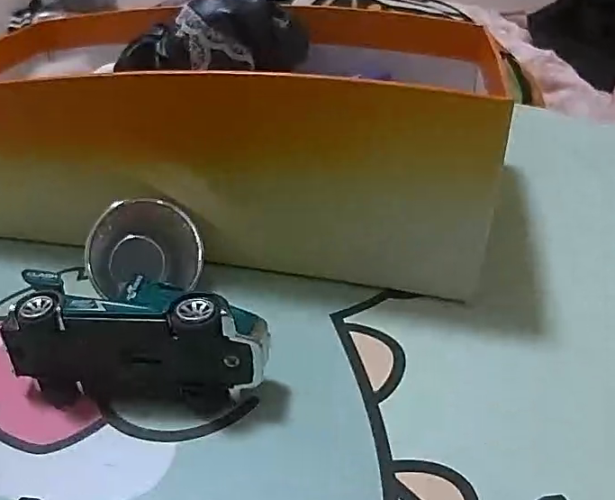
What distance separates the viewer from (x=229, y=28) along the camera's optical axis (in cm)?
21.8

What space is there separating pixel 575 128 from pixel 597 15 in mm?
968

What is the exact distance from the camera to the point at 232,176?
17.3 cm

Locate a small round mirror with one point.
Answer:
(141, 254)

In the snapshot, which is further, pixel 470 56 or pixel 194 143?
pixel 470 56

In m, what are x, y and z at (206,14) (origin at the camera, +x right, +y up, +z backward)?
(-0.040, 0.098, -0.216)

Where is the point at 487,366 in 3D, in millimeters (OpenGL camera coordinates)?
(54, -33, -158)

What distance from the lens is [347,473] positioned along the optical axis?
5.09 inches

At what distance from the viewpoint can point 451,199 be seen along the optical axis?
16.1 centimetres

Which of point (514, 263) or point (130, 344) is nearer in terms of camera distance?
point (130, 344)

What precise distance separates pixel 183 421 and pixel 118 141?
0.091 meters

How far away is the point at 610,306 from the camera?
0.593 feet

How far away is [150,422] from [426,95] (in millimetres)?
114

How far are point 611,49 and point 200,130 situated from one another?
1120 mm

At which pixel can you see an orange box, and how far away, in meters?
(201, 157), 0.171 meters

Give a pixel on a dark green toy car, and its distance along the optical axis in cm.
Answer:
(134, 349), 13.9 cm

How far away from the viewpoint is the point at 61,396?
0.147 meters

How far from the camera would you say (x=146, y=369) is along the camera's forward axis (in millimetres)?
141

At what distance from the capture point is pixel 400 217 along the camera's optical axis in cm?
17.0
